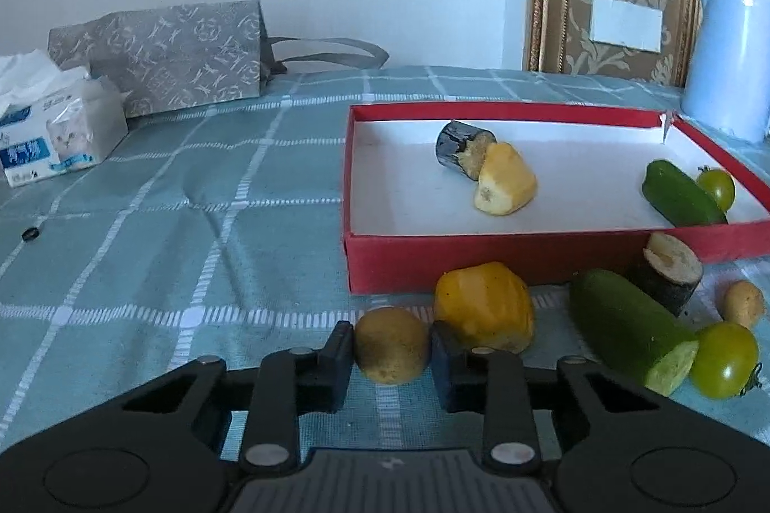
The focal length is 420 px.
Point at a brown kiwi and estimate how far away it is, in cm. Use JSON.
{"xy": [391, 344], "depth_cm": 13.5}
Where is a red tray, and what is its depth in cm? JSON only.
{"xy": [508, 259], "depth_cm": 18.5}
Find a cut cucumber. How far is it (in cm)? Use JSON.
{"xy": [628, 329], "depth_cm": 14.1}
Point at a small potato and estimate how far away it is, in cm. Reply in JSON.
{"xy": [743, 304], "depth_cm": 15.5}
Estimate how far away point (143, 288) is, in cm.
19.6
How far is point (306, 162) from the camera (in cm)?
31.9
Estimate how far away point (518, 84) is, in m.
0.526
